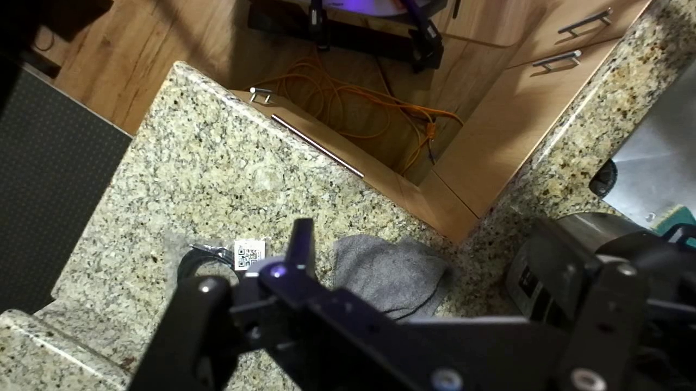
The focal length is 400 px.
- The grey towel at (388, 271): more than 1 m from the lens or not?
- No.
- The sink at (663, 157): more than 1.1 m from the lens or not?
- No.
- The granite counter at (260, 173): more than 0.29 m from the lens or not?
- Yes.
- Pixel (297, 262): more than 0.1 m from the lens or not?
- Yes.
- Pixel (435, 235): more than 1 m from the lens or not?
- No.
